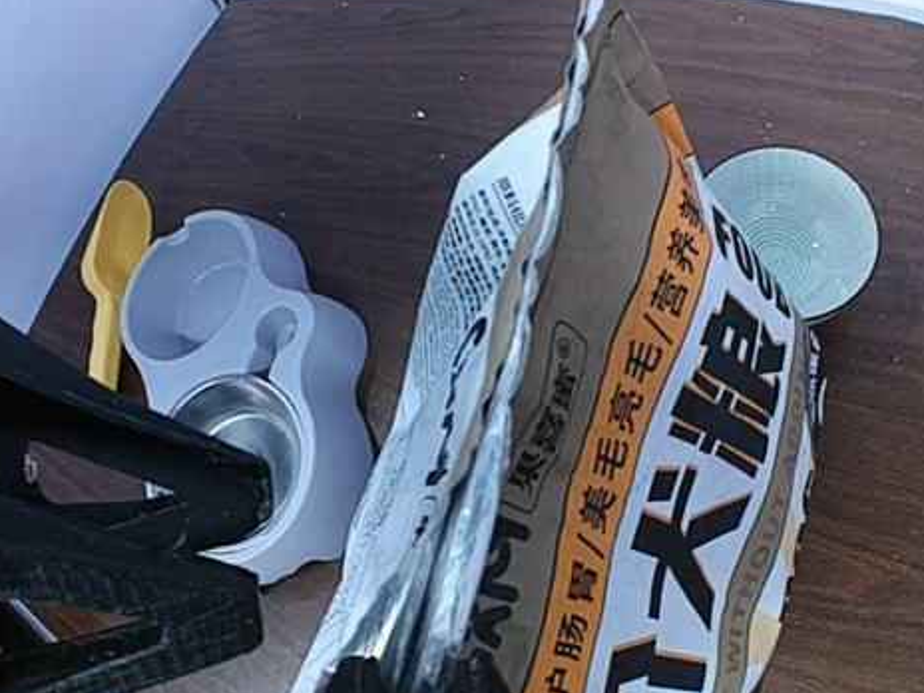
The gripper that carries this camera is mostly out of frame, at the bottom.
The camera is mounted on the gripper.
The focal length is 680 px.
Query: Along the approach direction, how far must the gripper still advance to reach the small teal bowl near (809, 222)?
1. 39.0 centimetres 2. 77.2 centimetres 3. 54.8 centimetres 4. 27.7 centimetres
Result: 4. 27.7 centimetres
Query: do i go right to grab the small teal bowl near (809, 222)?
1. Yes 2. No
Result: 1. Yes
